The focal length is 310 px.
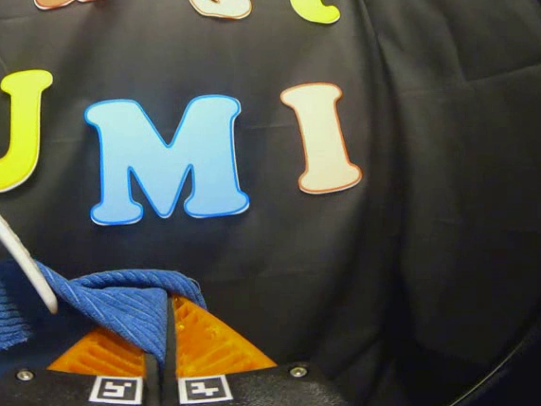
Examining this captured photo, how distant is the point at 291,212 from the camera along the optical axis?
2.315 feet

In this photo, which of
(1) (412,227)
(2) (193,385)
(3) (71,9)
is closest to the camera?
(2) (193,385)

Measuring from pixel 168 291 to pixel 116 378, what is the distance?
2.91 inches

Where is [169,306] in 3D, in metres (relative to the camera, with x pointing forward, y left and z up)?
(0.127, 0.042, -0.055)

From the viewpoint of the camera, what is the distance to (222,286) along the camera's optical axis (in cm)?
64.9

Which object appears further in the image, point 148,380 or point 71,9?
point 71,9

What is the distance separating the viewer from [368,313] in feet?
2.692

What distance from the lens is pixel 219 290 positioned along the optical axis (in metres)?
0.646

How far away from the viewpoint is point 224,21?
0.633m

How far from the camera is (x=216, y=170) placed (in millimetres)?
635

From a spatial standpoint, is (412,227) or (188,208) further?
(412,227)

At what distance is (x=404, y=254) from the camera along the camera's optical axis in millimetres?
758

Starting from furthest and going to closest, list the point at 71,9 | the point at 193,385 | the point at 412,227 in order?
the point at 412,227, the point at 71,9, the point at 193,385

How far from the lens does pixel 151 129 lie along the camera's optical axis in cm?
57.3

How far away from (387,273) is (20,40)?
1172 mm

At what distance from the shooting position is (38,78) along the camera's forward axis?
1.503 ft

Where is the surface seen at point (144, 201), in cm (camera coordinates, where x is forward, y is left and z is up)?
(57.8, 25.3, 0.0)

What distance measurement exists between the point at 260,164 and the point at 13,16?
2.478 ft

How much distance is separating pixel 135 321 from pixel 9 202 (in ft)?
1.920

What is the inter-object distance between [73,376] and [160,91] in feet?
2.098

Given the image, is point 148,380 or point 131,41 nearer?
point 148,380

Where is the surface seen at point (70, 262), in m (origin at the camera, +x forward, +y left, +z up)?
(0.511, 0.388, -0.154)

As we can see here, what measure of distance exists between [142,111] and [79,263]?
390mm
